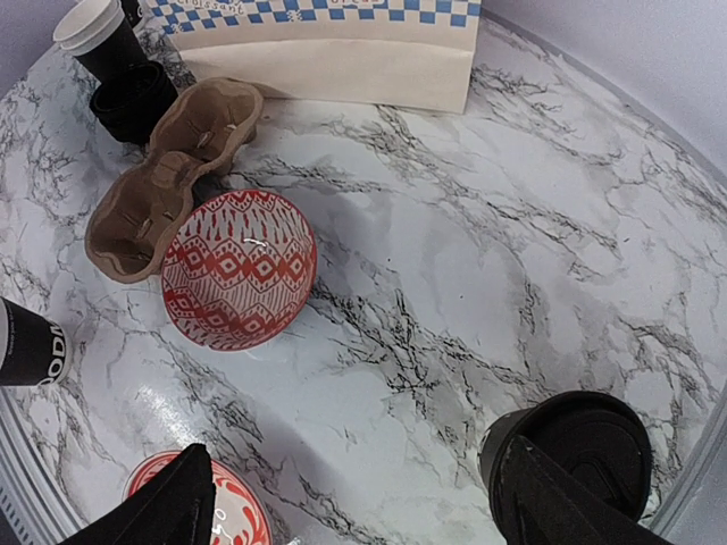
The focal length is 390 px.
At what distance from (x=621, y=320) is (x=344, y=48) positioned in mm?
325

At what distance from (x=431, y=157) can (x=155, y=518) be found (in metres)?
0.33

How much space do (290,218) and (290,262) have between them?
1.53 inches

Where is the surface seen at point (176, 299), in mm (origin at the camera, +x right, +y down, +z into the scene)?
(-129, 21, 265)

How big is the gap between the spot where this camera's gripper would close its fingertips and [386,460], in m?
0.19

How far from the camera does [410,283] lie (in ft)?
0.98

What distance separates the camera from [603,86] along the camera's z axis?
347 millimetres

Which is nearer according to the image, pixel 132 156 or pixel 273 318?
pixel 273 318

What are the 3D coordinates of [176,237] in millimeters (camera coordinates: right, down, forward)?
(-133, -24, 272)

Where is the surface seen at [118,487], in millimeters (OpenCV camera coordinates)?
(-209, 193, 267)

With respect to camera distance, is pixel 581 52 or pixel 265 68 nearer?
pixel 265 68

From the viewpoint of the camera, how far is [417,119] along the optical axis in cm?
34.8

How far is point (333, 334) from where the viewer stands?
294mm

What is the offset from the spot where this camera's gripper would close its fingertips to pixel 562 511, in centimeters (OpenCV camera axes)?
(4.2, -0.2, -3.2)

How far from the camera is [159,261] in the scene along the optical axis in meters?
0.28

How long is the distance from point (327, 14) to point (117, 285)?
0.30 metres

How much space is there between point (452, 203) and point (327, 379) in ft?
0.57

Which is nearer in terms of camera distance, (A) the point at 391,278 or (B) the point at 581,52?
(A) the point at 391,278

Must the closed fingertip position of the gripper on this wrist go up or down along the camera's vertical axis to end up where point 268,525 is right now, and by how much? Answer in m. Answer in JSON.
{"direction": "down", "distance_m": 0.104}

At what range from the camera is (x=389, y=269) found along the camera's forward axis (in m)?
0.30

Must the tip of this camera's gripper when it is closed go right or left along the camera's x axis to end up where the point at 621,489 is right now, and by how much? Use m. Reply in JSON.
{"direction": "right", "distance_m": 0.124}

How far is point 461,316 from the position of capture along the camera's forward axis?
11.33 inches

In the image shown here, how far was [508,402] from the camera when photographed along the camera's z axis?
0.26 m

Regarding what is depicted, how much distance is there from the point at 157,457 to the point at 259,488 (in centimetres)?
8.4

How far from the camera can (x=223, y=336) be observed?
0.882 feet
